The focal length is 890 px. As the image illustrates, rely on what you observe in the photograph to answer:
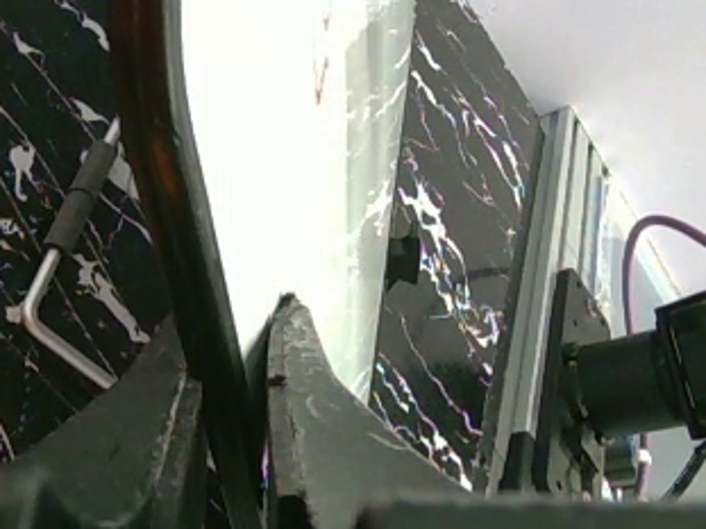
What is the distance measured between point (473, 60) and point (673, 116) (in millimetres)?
248

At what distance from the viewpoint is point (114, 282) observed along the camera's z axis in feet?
1.035

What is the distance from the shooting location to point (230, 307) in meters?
0.107

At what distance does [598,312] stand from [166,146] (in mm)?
635

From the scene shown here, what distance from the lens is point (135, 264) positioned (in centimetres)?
32.7

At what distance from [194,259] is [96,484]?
0.102 ft

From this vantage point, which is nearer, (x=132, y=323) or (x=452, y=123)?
(x=132, y=323)

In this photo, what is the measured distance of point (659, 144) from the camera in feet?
2.774

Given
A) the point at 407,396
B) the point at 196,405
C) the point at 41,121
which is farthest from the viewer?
the point at 407,396

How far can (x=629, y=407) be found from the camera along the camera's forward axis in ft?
1.911

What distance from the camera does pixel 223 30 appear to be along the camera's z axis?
10.6cm

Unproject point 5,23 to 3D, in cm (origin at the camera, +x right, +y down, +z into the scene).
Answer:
(-12.6, -8.8, 30.6)

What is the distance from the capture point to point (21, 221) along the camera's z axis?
28.8 centimetres

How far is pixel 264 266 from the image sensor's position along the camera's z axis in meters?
0.129

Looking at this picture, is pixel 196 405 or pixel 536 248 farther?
pixel 536 248

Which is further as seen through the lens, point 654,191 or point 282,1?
point 654,191

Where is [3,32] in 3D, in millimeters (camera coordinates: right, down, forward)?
(-126, -84, 304)

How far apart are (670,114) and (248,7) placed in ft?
2.530

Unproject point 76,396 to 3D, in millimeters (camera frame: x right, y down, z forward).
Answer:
(-92, 44, 288)

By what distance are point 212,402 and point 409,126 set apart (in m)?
0.456

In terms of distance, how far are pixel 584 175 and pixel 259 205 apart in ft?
2.323

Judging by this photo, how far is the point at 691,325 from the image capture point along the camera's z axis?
1.857ft

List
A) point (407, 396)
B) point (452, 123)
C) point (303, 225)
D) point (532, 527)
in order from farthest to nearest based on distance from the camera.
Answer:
point (452, 123) > point (407, 396) > point (303, 225) > point (532, 527)
